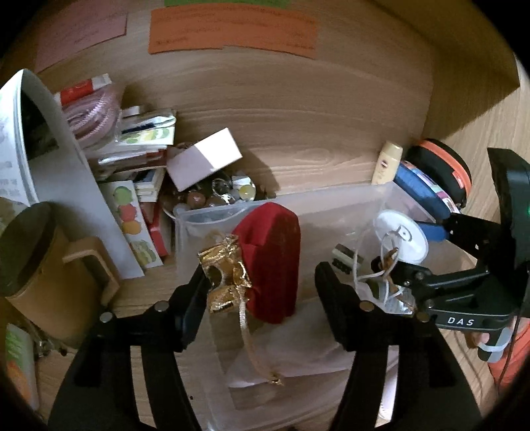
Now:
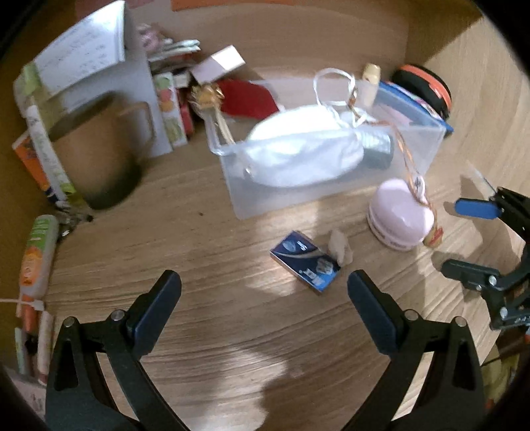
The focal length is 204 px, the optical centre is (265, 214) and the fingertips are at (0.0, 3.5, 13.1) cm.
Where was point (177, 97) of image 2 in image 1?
[143, 215]
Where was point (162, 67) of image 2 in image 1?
[116, 172]
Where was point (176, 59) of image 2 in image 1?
[136, 161]
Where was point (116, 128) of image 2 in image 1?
[65, 280]
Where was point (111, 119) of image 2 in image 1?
[55, 275]
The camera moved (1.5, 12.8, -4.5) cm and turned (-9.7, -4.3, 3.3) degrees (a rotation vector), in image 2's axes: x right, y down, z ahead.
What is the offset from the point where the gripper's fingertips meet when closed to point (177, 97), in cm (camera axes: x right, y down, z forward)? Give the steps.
Same point in image 1: (143, 215)
Lens distortion: too large to triangulate
Depth ≈ 21.0 cm
Right of the camera ≈ -11.1 cm
Down from the camera ≈ -14.8 cm
Offset = (right, down, depth) − fingertips = (-11.1, -14.8, 21.0) − (0.0, 3.5, 13.1) = (-11.1, -18.3, 7.9) cm
Would the fingertips close on that exact spot? no
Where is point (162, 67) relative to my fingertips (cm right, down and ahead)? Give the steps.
Same point in image 1: (116, 172)
Lens distortion: too large to triangulate
Depth ≈ 17.4 cm
Right of the camera ≈ -12.3 cm
Down from the camera ≈ -17.6 cm
Offset = (right, down, depth) − fingertips = (-12.3, -17.6, 17.4) − (0.0, 3.5, 13.1) = (-12.3, -21.1, 4.3) cm
Would the fingertips close on that exact spot? no
